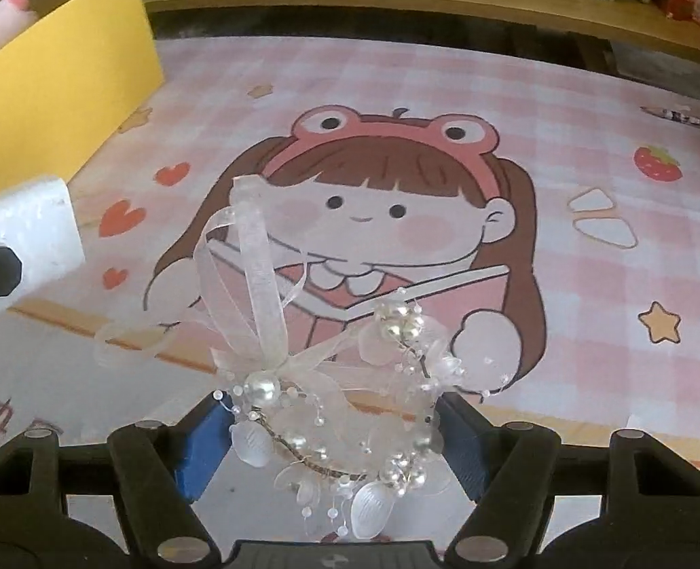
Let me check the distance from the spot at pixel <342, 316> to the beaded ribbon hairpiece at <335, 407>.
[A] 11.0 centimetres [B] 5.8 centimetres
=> [A] 11.0 centimetres
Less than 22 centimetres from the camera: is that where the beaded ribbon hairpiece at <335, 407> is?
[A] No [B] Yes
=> [B] Yes
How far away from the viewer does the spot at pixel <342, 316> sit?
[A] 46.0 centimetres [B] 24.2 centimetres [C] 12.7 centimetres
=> [B] 24.2 centimetres
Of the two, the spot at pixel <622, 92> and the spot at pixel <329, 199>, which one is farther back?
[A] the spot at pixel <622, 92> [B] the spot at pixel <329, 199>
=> [A] the spot at pixel <622, 92>
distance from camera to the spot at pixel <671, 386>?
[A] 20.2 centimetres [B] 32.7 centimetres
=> [A] 20.2 centimetres
